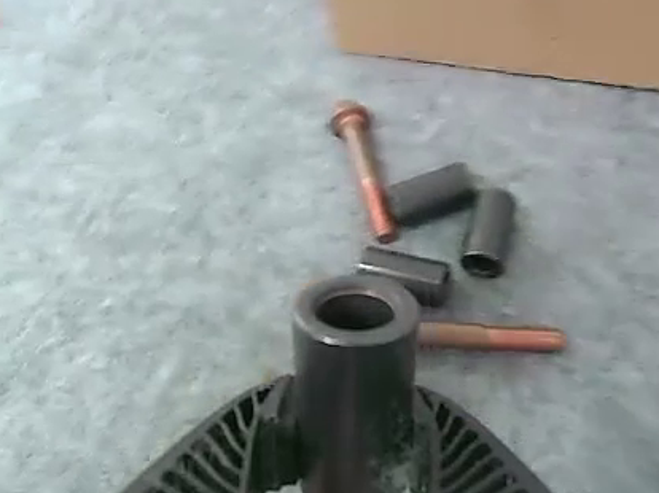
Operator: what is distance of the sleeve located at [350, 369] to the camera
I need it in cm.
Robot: 10.6
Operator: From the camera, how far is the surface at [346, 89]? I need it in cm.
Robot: 36.4
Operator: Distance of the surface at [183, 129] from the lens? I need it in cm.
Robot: 36.9
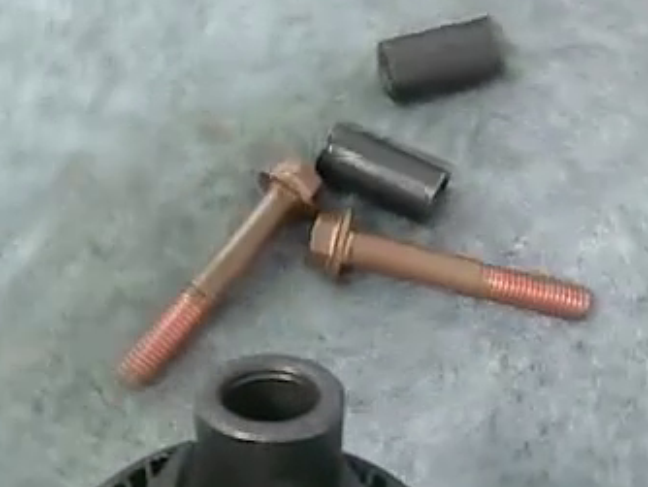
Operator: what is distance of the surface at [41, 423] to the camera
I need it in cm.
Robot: 22.4
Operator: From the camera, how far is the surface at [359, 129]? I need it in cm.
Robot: 24.6
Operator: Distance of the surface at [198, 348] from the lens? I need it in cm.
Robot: 23.2
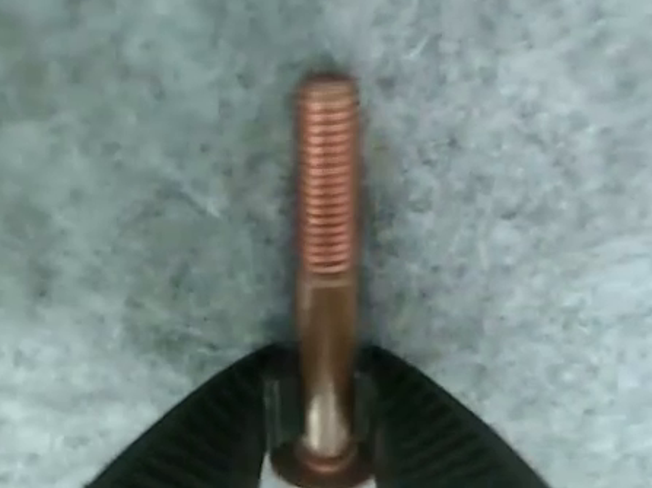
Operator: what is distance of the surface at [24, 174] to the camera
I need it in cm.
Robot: 9.8
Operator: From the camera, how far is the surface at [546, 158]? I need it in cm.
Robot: 10.2
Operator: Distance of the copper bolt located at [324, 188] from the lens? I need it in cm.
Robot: 9.3
